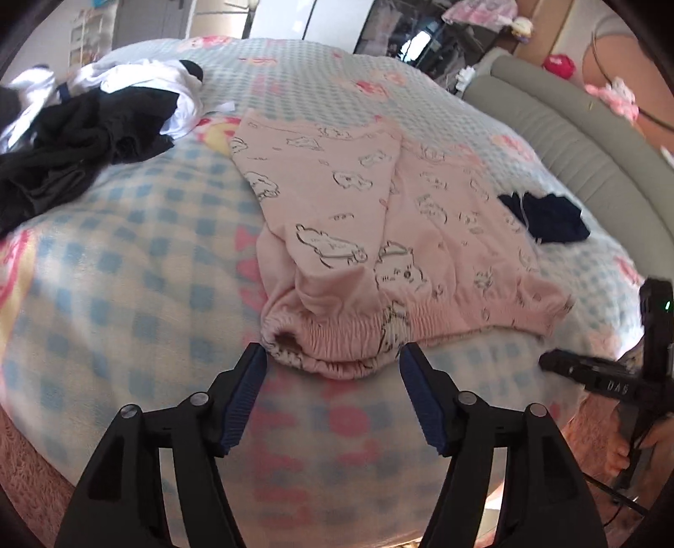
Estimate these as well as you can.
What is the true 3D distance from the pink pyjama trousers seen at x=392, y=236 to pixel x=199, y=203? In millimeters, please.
roughly 149mm
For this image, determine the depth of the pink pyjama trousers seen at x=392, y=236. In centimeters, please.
roughly 19.7cm
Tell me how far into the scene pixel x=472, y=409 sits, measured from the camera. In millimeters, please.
roughly 66mm
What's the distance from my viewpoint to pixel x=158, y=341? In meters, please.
roughly 0.105m
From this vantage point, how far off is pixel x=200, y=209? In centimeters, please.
roughly 16.5cm
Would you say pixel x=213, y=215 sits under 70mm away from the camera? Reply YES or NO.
NO
